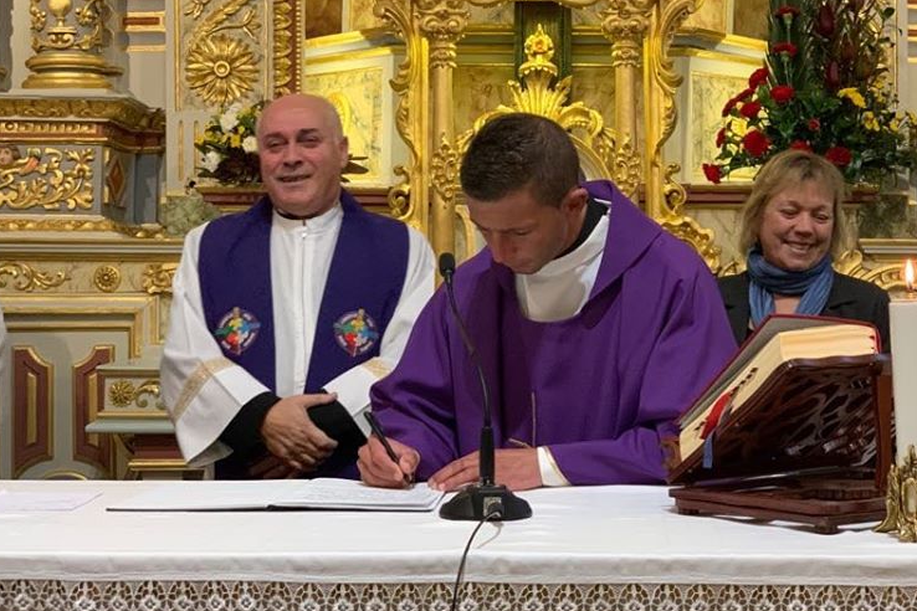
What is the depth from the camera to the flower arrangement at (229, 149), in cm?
657.8
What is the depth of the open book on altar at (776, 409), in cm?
275.4
